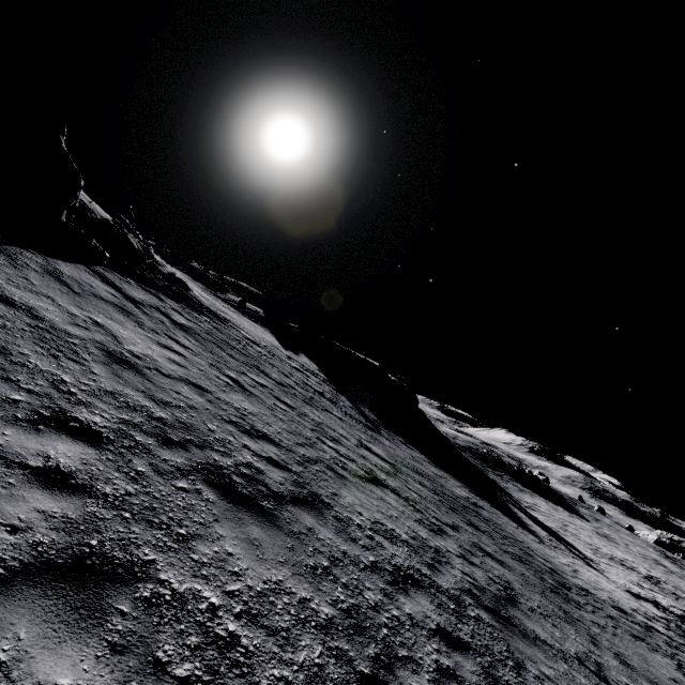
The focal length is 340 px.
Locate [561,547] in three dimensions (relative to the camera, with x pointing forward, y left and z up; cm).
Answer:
(2016, -1288, -1206)

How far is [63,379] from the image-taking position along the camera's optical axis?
5.37m

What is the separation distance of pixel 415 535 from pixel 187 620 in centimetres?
646

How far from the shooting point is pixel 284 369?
18.6 meters

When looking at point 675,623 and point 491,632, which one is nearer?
point 491,632

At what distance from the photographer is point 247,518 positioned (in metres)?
4.98

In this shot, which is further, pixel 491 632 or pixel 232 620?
pixel 491 632

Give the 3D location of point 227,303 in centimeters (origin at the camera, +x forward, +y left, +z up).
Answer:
(3569, 1199, 407)

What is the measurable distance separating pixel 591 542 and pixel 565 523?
2.93 metres

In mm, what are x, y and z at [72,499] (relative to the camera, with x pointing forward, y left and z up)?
(3525, 2782, -1614)

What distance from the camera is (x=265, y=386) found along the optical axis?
12773mm

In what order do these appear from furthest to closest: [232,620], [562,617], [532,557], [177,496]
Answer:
[532,557]
[562,617]
[177,496]
[232,620]

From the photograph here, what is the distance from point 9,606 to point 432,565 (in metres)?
7.15

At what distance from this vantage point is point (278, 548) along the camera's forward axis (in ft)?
15.7

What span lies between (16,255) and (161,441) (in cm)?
751

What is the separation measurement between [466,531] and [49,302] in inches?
530

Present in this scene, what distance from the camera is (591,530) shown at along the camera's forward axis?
1518 inches

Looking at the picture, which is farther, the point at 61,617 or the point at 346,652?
the point at 346,652

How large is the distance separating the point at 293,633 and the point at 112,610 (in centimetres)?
185

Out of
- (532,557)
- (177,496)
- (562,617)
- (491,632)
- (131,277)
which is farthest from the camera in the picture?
(131,277)

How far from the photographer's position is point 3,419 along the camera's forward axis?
3.94m

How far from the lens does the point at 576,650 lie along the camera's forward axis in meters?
7.86

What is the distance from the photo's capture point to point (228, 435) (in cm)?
711
